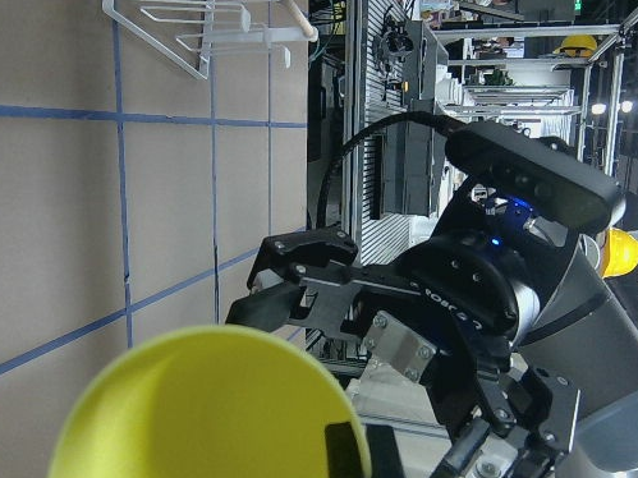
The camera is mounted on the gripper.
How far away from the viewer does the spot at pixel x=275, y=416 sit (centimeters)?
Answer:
18.5 cm
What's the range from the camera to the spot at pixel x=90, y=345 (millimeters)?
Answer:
685 mm
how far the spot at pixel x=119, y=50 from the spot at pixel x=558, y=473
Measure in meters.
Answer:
0.628 m
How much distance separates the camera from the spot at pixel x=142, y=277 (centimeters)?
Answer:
77.7 cm
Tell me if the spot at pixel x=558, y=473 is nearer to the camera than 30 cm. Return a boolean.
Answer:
False
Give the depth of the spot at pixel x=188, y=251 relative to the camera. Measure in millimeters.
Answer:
889 mm
